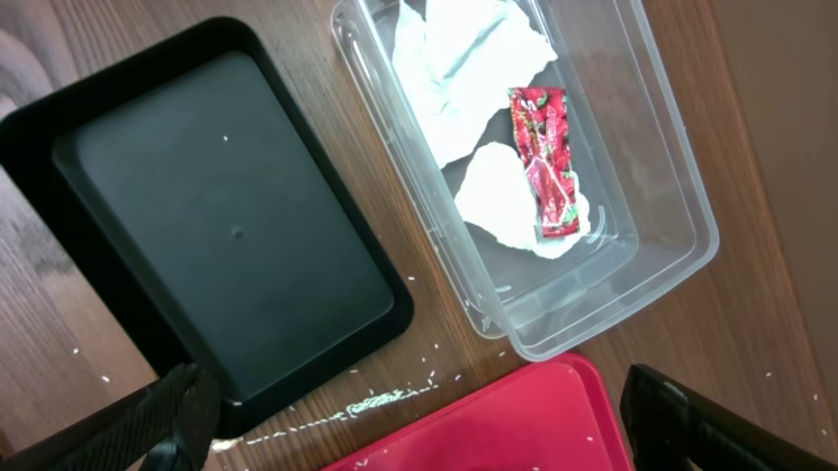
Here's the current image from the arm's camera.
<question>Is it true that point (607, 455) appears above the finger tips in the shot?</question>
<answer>No.</answer>
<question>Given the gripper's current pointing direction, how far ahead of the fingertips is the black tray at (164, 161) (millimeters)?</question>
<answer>249 millimeters.</answer>
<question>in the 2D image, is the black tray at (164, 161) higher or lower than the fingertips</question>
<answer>Higher.</answer>
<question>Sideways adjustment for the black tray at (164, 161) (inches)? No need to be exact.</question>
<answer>Left: 8 inches.</answer>
